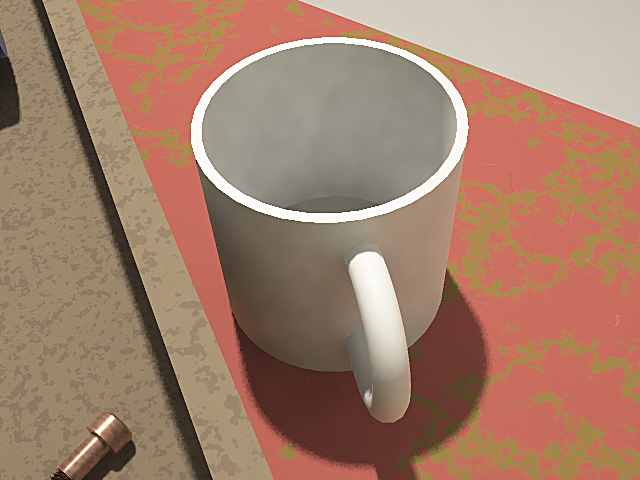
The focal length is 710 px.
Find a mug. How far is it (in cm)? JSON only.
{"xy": [334, 160], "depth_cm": 26.7}
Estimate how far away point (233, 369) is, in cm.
23.9
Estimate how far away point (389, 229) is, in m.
0.186
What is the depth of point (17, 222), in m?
0.282
